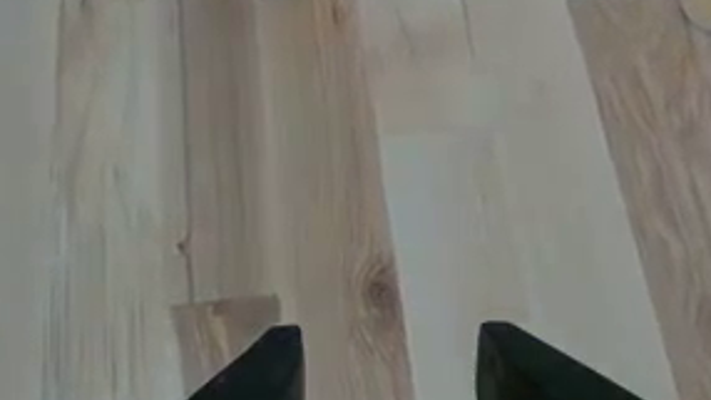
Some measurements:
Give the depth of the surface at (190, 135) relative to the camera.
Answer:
In camera coordinates, the surface at (190, 135) has a depth of 12.8 in.
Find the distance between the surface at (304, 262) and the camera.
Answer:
From the viewpoint of this photo, the surface at (304, 262) is 11.8 in away.
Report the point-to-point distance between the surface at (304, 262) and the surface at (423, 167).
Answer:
Measured in 3D, the distance from the surface at (304, 262) to the surface at (423, 167) is 2.4 in.
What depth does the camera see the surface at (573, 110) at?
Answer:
The camera sees the surface at (573, 110) at a depth of 12.8 in.
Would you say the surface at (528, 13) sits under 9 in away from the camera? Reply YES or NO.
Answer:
NO
